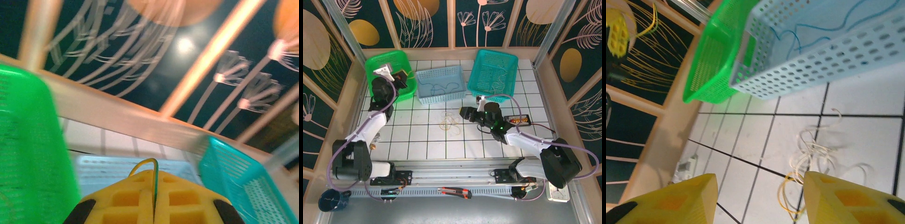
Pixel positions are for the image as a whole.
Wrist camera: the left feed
nearer the camera? the surface at <10, 26> or the surface at <131, 149>
Answer: The surface at <10, 26>
Which one is more in the foreground, the surface at <78, 82> or the surface at <97, 157>?
Answer: The surface at <97, 157>
Measure the straight-line distance from the surface at <131, 149> to the perforated green basket located at <28, 140>. I need it in m.
Answer: 0.255 metres
Identify the one closer to the camera: the perforated green basket located at <28, 140> or the surface at <238, 84>.
Answer: The perforated green basket located at <28, 140>
What's the distance to the surface at <154, 190> from the camera position? I need it in m.
Answer: 0.071 metres
Let me know the depth of the surface at <42, 29>. I need it in m.
Answer: 0.345 metres
Please compute the straight-line distance between the surface at <97, 157> and the surface at <78, 82>. I need it in m.
Answer: 0.189 metres
